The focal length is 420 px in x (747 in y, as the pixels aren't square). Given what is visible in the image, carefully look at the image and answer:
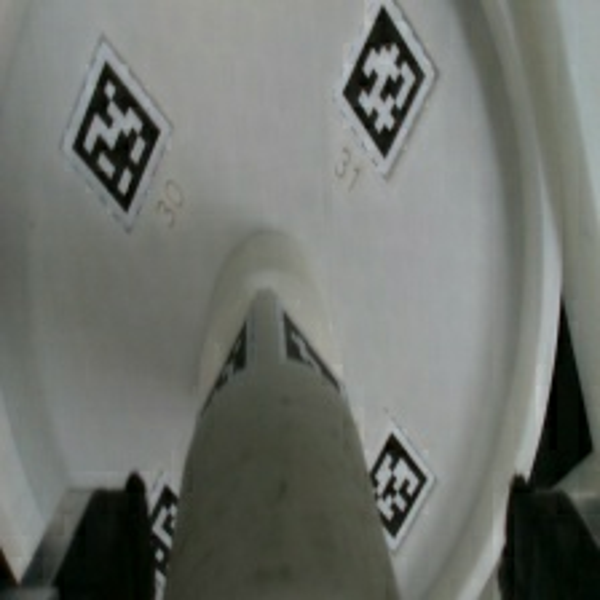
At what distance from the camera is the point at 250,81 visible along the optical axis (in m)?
0.138

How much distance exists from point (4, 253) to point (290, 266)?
3.73 inches

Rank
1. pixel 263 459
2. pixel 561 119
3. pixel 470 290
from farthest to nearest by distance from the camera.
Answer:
pixel 470 290 > pixel 561 119 > pixel 263 459

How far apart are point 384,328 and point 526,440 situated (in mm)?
58

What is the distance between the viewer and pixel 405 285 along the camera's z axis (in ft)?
0.513

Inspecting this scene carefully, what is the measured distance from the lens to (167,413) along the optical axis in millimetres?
158

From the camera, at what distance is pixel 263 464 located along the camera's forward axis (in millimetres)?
70

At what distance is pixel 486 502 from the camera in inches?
6.70

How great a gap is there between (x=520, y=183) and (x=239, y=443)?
0.403 feet

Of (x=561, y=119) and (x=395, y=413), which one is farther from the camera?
(x=395, y=413)

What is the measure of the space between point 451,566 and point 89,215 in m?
0.158

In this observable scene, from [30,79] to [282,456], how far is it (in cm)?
11.5

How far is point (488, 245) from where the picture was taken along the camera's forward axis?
0.512ft

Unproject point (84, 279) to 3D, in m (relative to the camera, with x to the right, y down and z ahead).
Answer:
(-0.075, -0.003, 0.145)

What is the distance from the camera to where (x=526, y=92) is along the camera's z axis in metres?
0.140

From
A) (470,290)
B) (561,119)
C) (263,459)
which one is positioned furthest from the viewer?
(470,290)

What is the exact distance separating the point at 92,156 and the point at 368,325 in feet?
0.329

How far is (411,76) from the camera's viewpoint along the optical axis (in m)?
0.142

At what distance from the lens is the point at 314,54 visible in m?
0.138

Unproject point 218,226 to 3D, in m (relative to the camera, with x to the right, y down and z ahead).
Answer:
(-0.030, -0.013, 0.146)

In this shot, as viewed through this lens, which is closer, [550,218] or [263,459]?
[263,459]

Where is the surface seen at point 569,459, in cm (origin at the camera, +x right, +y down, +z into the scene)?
(11.2, 3.9, 17.9)

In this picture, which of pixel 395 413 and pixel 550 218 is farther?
pixel 395 413
